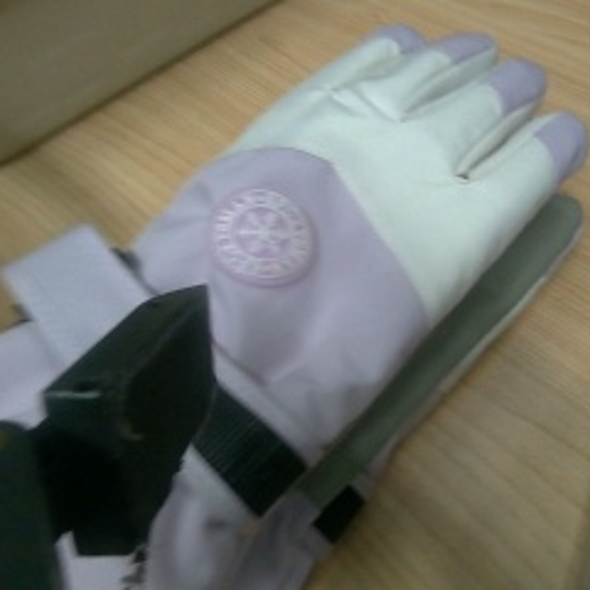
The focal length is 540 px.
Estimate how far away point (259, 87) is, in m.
0.302
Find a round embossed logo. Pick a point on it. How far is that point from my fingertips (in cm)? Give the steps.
Where the fingertips would meet: at (400, 325), depth: about 11.2 cm
Round embossed logo: at (261, 239), depth: about 14.6 cm
Ahead = object depth - fingertip depth = 14.6 - 11.2 = 3.4 cm
Right of the fingertips: about -3.5 cm
Down from the fingertips: about -2.1 cm
Distance = sqrt(ahead^2 + right^2 + down^2) = sqrt(3.4^2 + (-3.5)^2 + (-2.1)^2) = 5.3 cm
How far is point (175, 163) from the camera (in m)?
0.271
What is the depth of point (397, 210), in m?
0.155
